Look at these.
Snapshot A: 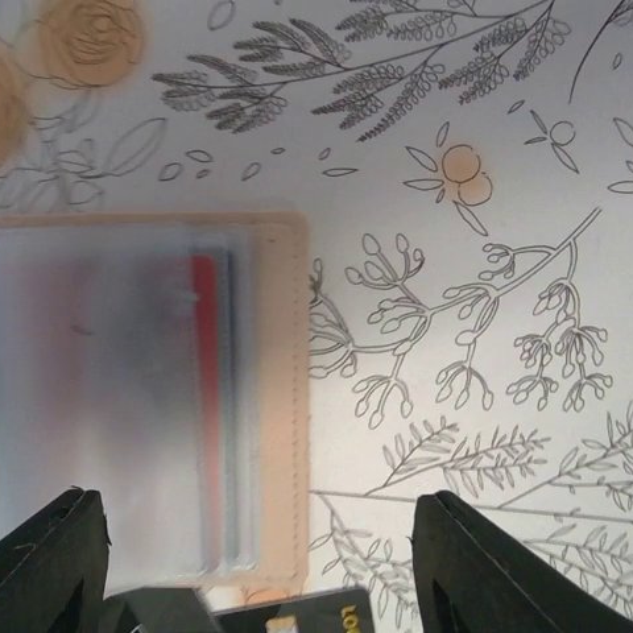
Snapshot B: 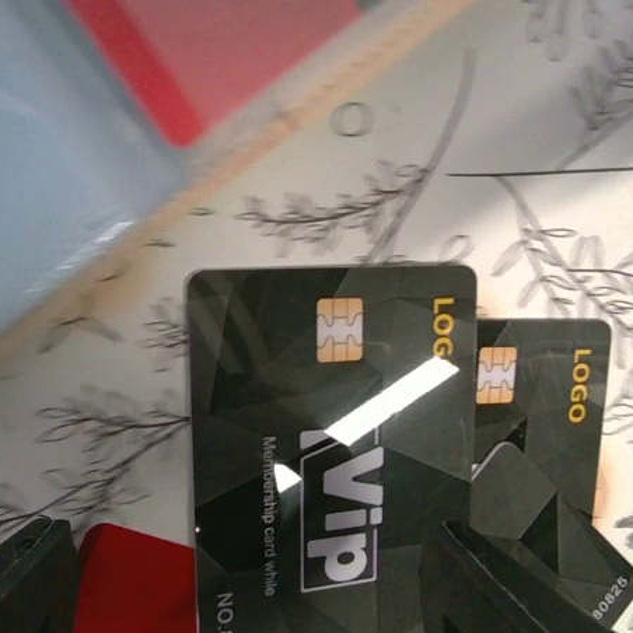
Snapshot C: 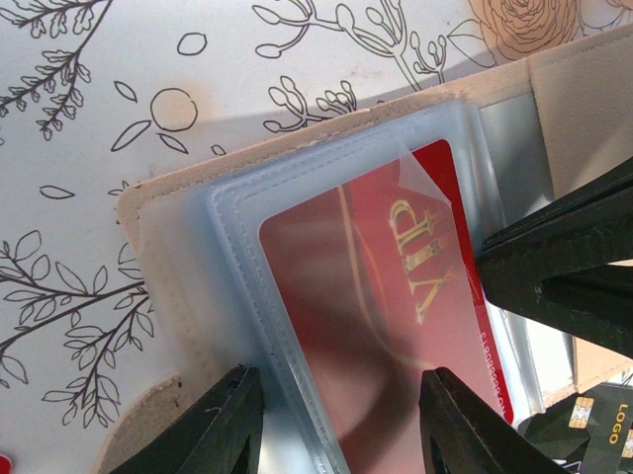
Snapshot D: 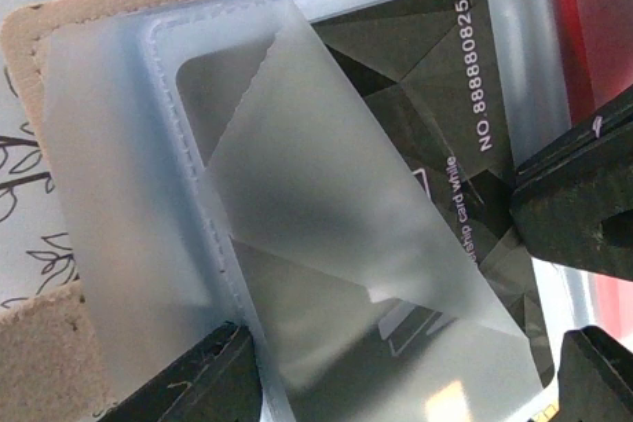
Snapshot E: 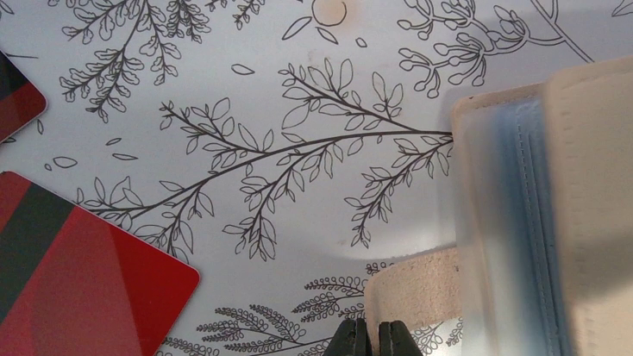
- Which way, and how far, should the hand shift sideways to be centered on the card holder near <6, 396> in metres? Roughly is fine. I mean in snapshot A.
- Left by 0.07 m
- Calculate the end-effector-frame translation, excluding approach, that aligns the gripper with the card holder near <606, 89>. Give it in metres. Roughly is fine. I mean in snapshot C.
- Right by 0.07 m, up by 0.06 m
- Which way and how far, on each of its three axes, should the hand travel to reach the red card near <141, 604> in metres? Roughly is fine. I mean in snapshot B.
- Left by 0.02 m, down by 0.01 m, forward by 0.00 m
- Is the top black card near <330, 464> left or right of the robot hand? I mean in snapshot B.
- Right
